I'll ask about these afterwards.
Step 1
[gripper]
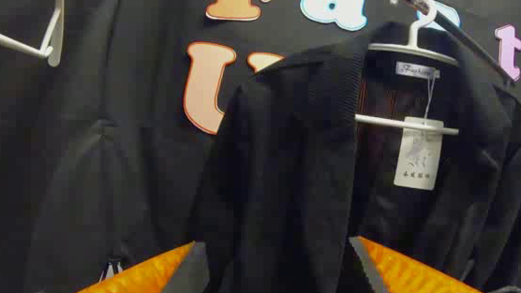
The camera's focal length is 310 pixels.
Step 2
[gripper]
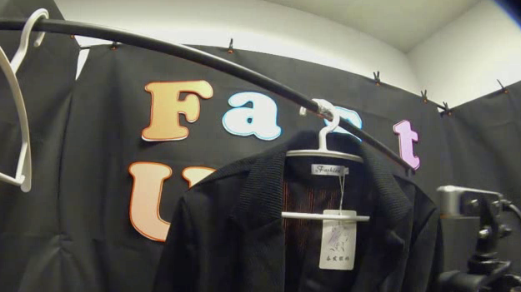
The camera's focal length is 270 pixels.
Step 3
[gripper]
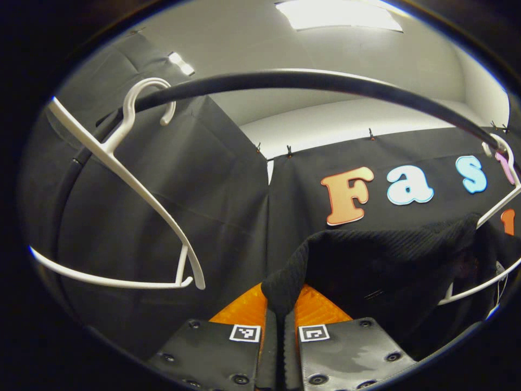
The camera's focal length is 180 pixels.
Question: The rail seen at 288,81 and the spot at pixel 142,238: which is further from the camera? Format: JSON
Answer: {"estimate": "spot at pixel 142,238"}

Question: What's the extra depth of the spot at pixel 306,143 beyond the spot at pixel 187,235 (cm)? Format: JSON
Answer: {"estimate_cm": 69.3}

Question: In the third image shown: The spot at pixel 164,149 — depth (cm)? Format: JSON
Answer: {"estimate_cm": 52.7}

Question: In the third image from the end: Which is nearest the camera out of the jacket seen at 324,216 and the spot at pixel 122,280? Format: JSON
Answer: {"estimate": "spot at pixel 122,280"}

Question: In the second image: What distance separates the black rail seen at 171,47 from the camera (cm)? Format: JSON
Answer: {"estimate_cm": 26.5}

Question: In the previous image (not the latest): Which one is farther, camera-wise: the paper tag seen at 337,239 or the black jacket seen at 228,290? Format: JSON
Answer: {"estimate": "paper tag"}

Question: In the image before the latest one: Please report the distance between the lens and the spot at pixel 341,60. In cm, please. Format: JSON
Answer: {"estimate_cm": 141.3}

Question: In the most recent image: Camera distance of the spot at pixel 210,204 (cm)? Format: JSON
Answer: {"estimate_cm": 64.6}

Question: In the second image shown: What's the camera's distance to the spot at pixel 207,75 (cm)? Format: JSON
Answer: {"estimate_cm": 105.5}

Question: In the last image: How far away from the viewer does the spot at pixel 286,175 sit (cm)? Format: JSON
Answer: {"estimate_cm": 102.0}

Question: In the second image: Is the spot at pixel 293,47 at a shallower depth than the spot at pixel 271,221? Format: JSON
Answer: {"estimate": false}

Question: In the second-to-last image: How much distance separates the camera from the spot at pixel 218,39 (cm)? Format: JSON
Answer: {"estimate_cm": 126.1}

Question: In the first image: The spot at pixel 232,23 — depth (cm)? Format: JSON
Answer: {"estimate_cm": 84.9}

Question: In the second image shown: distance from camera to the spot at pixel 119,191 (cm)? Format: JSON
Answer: {"estimate_cm": 81.9}

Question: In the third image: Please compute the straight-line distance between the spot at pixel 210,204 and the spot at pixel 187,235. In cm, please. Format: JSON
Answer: {"estimate_cm": 16.8}

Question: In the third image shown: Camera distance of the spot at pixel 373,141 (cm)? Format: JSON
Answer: {"estimate_cm": 76.1}

